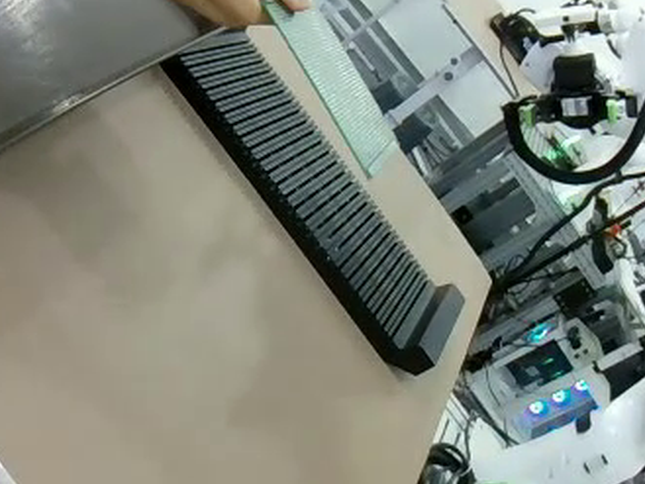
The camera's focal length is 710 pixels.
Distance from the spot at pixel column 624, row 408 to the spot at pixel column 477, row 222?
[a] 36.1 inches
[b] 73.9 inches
[b] 73.9 inches
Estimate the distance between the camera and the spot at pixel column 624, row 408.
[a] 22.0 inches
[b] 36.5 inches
[b] 36.5 inches
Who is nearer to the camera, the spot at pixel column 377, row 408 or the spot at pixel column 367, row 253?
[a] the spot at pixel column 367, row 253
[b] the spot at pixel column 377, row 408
[b] the spot at pixel column 377, row 408
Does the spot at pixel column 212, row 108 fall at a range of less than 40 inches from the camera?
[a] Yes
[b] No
[a] Yes
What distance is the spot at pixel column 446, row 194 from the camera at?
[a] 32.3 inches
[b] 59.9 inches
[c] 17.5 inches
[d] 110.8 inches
[d] 110.8 inches
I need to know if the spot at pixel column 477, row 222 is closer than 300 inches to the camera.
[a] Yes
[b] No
[a] Yes
